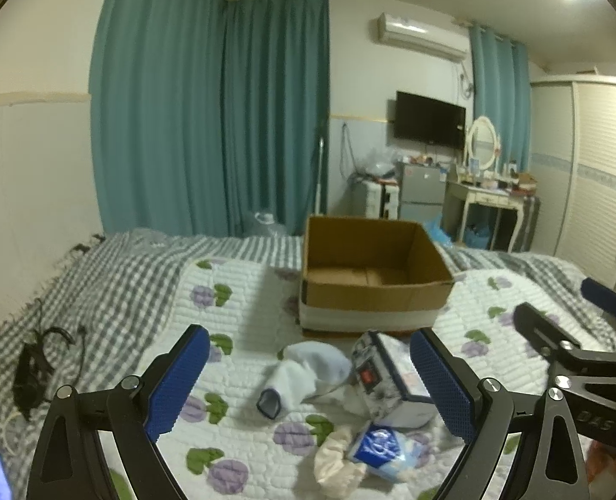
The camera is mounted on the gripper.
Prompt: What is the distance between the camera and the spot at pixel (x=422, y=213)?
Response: 1.94 m

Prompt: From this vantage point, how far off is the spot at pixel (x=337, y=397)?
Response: 0.27 m

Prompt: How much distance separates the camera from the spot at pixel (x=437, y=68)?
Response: 1.80 m

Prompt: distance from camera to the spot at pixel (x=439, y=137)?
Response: 2.00 m

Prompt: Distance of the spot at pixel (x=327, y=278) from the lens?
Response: 0.49 m

